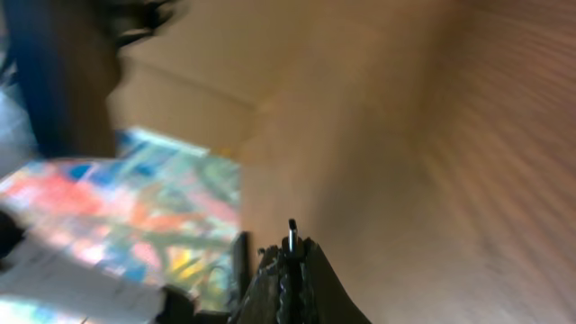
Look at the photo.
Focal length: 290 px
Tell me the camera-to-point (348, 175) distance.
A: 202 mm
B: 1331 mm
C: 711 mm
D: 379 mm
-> D: 379 mm
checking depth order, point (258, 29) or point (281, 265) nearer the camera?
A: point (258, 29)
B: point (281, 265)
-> B: point (281, 265)
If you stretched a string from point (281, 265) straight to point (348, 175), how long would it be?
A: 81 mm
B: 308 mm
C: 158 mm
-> B: 308 mm
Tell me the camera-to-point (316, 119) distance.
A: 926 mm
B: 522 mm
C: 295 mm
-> B: 522 mm
